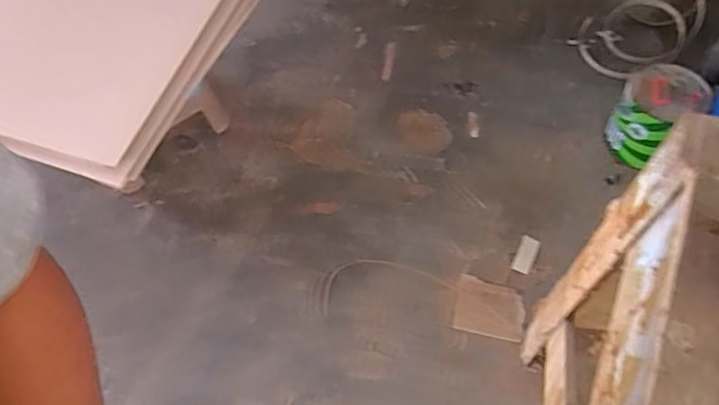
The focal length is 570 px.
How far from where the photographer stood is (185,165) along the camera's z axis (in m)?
1.606

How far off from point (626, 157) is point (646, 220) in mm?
953

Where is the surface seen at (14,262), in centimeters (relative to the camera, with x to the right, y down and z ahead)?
(-19.8, 3.4, 33.1)

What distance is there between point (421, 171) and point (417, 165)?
0.065ft

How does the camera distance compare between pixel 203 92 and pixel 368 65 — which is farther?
pixel 368 65

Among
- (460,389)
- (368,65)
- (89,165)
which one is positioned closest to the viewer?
(89,165)

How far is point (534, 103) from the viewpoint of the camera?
1725mm

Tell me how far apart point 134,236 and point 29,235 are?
117.6 cm

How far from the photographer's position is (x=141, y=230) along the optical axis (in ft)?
4.842

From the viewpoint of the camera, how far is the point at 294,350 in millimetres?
1312

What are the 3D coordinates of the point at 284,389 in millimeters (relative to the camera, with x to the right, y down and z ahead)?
(-166, 414, 1270)

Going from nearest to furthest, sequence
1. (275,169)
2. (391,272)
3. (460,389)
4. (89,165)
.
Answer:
(89,165) < (460,389) < (391,272) < (275,169)

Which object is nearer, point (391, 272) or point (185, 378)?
point (185, 378)

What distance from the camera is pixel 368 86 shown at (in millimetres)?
1707

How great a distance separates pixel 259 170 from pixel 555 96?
920 mm

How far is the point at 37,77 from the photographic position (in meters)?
1.609

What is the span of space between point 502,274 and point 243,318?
633 millimetres

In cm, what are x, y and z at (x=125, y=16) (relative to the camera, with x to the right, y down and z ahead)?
(-64.2, -50.9, 157.3)

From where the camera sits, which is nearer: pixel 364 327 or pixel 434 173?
pixel 364 327

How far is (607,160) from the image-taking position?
1.557 meters

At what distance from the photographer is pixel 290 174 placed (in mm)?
1567

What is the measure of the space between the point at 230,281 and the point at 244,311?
8.7 cm

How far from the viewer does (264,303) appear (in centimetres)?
136.8
